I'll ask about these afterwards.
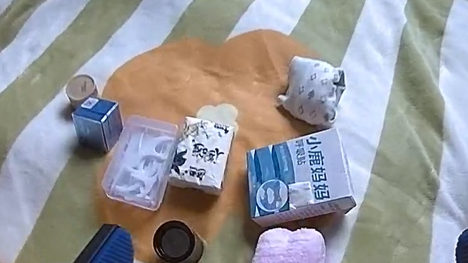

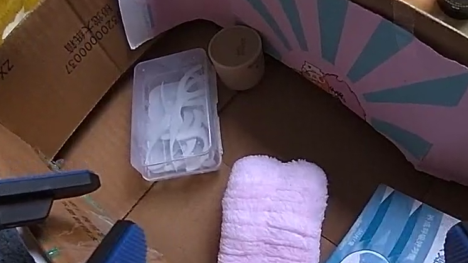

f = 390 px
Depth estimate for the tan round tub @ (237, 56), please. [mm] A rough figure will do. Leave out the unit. 218
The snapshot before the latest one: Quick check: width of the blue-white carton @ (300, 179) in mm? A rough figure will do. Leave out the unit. 83
